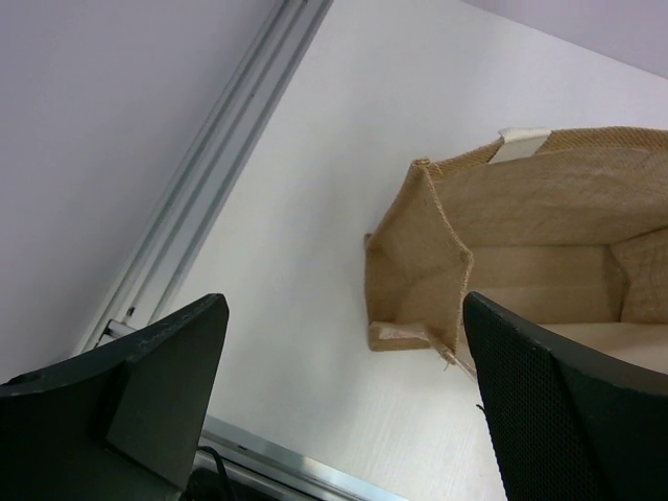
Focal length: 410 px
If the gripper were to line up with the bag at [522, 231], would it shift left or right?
right

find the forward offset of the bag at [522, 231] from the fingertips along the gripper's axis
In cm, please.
25.9 centimetres

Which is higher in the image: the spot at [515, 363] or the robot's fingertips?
the robot's fingertips

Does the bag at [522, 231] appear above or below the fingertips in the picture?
above

